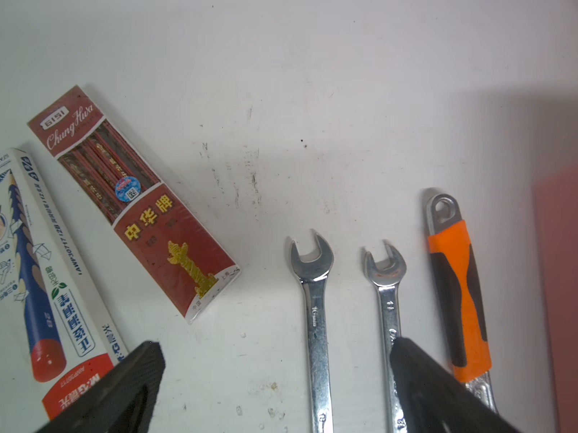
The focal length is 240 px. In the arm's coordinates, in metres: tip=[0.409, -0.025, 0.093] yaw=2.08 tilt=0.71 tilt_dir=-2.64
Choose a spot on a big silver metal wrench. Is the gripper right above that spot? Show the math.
Big silver metal wrench: pixel (312, 271)
Going straight down, the gripper lands at: (278, 316)
Offset right in the picture ≈ 0.025 m
Offset up in the picture ≈ 0.030 m
Picture right, in the arm's axes = (cos(yaw), sin(yaw)) = (cos(2.08), sin(2.08)) = (-0.487, 0.873)
Picture up, in the arm's axes = (-sin(yaw), cos(yaw)) = (-0.873, -0.487)
Move = offset right × picture right + offset up × picture up = 0.025 × (-0.487, 0.873) + 0.030 × (-0.873, -0.487) = (-0.038, 0.007) m
Target = tip + move = (0.409, -0.025) + (-0.038, 0.007) = (0.371, -0.018) m
Length of the move = √((-0.038)² + 0.007²) = 0.039 m
Lined up (within 0.02 m)? 0.039 ≥ 0.02, so no
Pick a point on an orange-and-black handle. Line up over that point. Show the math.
Orange-and-black handle: pixel (454, 268)
Going straight down, the gripper lands at: (278, 316)
Offset right in the picture ≈ 0.125 m
Offset up in the picture ≈ 0.032 m
Picture right, in the arm's axes = (cos(yaw), sin(yaw)) = (cos(2.08), sin(2.08)) = (-0.487, 0.873)
Picture up, in the arm's axes = (-sin(yaw), cos(yaw)) = (-0.873, -0.487)
Move = offset right × picture right + offset up × picture up = 0.125 × (-0.487, 0.873) + 0.032 × (-0.873, -0.487) = (-0.089, 0.094) m
Target = tip + move = (0.409, -0.025) + (-0.089, 0.094) = (0.320, 0.069) m
Length of the move = √((-0.089)² + 0.094²) = 0.129 m
Lined up before moving (within 0.02 m)? 0.129 ≥ 0.02, so no
